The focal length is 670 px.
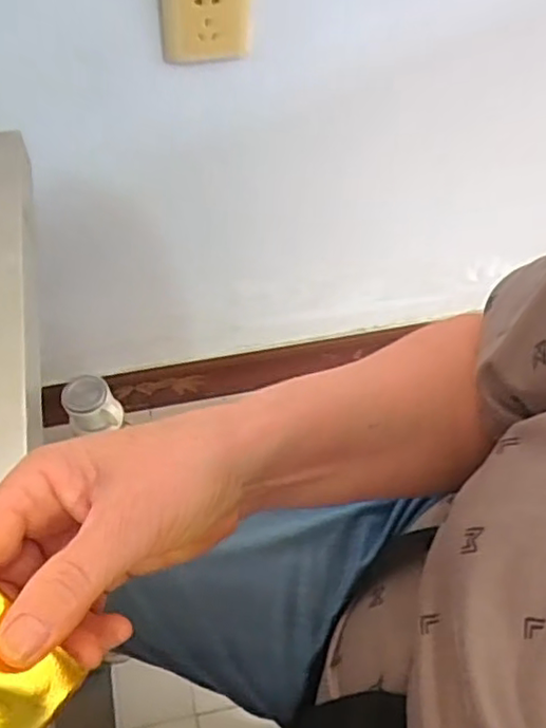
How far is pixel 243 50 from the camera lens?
2.335 ft

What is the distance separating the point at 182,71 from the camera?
72.9 cm

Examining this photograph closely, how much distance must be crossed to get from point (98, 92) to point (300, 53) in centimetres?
22.9

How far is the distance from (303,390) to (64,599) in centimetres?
14.0

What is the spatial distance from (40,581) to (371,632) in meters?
0.22

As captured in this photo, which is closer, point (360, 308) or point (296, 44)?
point (296, 44)

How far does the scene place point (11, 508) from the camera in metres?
0.24

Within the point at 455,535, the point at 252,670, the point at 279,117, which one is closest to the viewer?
the point at 455,535

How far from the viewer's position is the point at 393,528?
0.43 metres

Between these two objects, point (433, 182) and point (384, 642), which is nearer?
point (384, 642)

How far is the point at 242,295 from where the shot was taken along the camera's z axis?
1.04m

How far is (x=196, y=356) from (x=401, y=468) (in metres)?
0.81

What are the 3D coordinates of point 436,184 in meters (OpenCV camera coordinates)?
(0.232, -0.254, 0.973)

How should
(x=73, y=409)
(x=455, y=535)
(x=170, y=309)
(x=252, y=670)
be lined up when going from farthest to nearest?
(x=170, y=309)
(x=73, y=409)
(x=252, y=670)
(x=455, y=535)

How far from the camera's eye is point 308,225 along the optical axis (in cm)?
96.8

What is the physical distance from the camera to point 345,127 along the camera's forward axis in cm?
84.0

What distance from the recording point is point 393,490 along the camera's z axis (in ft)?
1.15

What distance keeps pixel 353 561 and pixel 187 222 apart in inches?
24.60

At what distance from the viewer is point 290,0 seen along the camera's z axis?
0.67 meters

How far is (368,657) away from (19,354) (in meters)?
0.25

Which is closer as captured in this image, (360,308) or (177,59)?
(177,59)

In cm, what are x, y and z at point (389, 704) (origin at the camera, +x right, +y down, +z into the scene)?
(5.7, 16.7, 32.2)

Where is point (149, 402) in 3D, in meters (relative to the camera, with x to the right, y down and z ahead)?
(-0.223, 0.069, 1.197)
